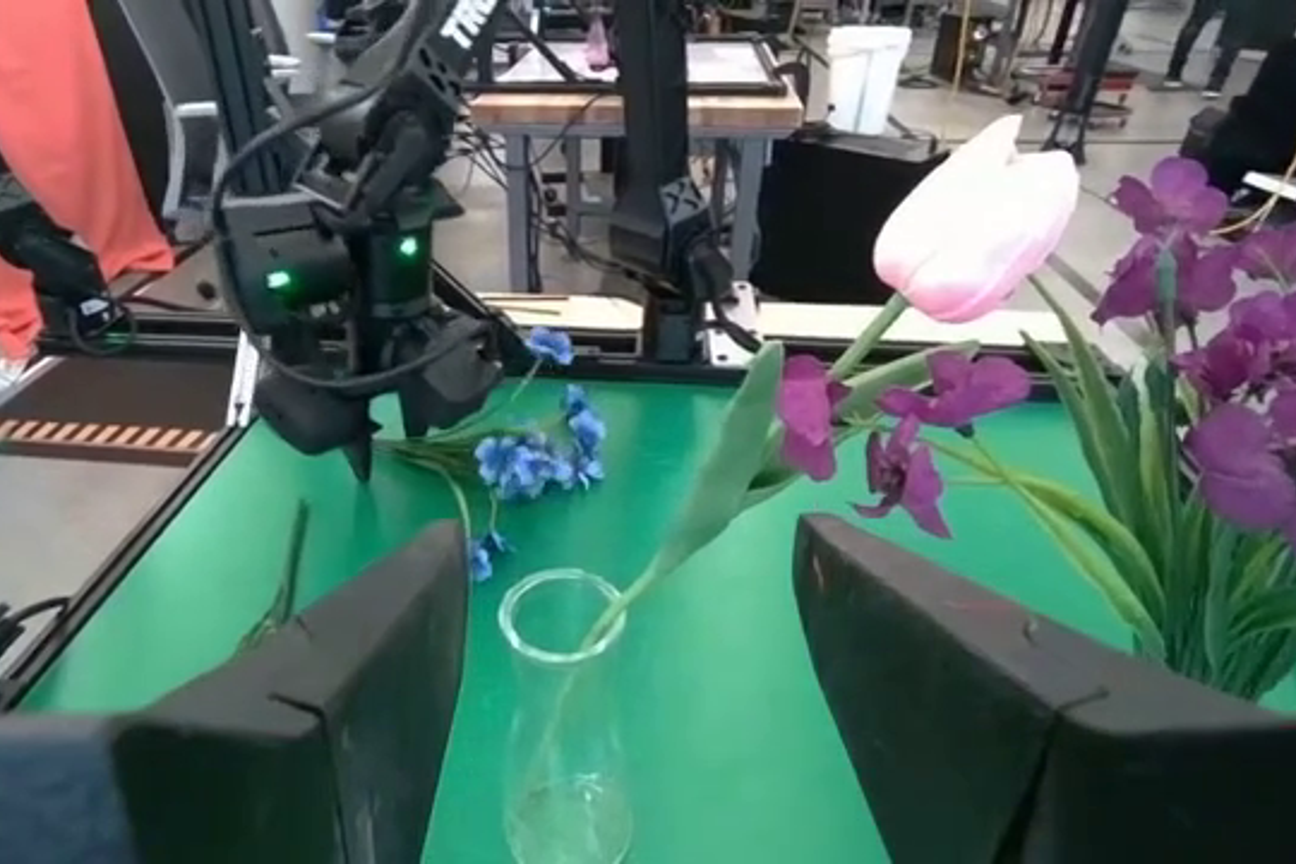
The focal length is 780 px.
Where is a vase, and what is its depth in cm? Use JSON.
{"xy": [567, 814], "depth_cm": 34.3}
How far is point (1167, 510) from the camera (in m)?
0.219
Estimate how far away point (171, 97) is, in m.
2.346
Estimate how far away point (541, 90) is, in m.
1.915
